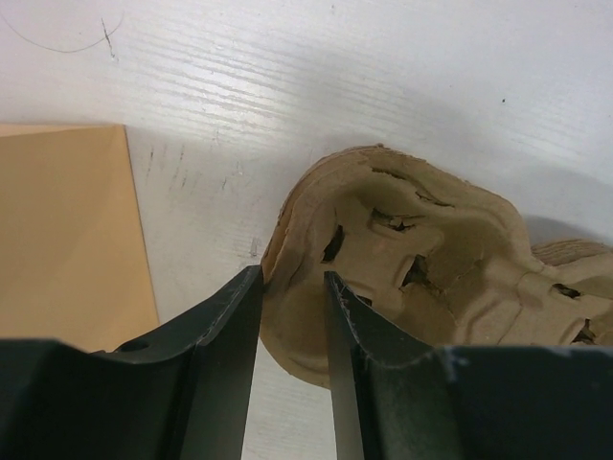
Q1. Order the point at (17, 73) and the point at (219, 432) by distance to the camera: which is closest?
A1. point at (219, 432)

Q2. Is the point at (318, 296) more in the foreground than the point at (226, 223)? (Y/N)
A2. Y.

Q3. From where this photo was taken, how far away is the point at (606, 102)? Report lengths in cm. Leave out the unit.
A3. 20

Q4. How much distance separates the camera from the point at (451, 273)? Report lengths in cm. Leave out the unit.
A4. 19

